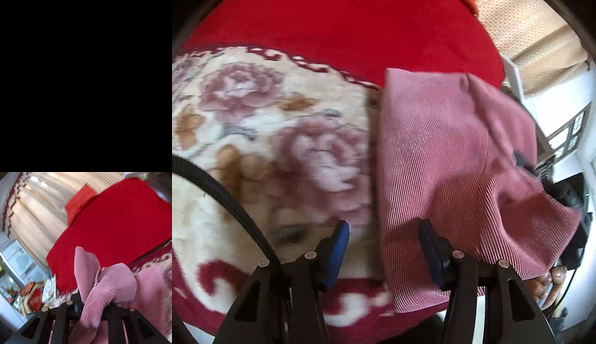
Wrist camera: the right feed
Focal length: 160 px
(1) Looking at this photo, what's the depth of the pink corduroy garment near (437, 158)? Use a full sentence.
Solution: The camera is separated from the pink corduroy garment near (437, 158) by 141 millimetres.
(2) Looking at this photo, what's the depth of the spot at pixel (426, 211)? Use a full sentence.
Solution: The camera is separated from the spot at pixel (426, 211) by 123 millimetres.
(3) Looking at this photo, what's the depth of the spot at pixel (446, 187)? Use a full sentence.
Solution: The camera is separated from the spot at pixel (446, 187) by 129 millimetres.
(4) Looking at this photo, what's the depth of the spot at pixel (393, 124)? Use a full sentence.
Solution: The camera is separated from the spot at pixel (393, 124) by 154 millimetres.
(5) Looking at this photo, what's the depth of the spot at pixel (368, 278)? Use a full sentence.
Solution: The camera is separated from the spot at pixel (368, 278) by 115 millimetres.
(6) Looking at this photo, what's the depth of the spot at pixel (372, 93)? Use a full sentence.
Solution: The camera is separated from the spot at pixel (372, 93) by 241 millimetres.
